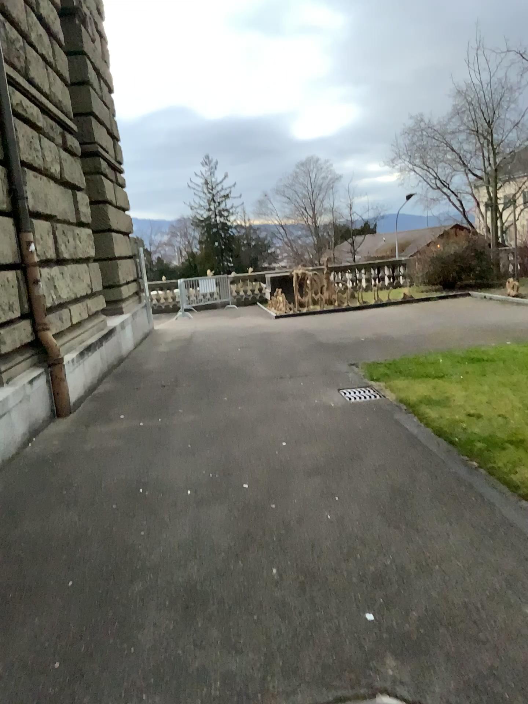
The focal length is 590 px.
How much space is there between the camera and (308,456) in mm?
4480

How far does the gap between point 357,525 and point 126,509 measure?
145cm

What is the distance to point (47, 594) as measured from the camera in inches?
110

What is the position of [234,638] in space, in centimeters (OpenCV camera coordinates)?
(-12, 120, 240)

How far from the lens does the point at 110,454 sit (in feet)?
15.8

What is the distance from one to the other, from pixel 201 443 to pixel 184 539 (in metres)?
1.70

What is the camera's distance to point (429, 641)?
7.52ft

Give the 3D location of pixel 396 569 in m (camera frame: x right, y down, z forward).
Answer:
(0.64, 1.08, 2.82)

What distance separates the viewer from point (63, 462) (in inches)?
184

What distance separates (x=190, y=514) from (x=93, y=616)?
1057 mm

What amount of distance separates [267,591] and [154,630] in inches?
21.2

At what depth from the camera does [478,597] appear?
101 inches

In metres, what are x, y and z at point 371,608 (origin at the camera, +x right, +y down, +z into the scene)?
(0.47, 1.14, 2.53)

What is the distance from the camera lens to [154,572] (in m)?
2.94

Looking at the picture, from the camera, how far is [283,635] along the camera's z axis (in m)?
2.39

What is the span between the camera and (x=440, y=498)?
357cm
